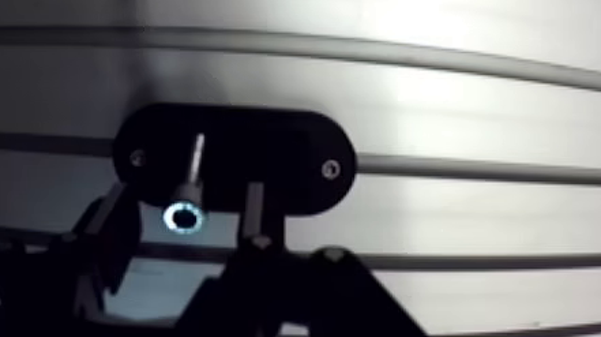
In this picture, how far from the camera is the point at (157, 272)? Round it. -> Looks like 24 cm.
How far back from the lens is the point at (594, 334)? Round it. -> That's 28 cm.
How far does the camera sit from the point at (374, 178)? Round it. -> The depth is 24 cm.
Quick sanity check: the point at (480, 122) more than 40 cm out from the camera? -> Nope
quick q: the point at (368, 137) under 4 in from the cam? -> Nope
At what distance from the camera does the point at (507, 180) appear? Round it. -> Close to 24 cm.
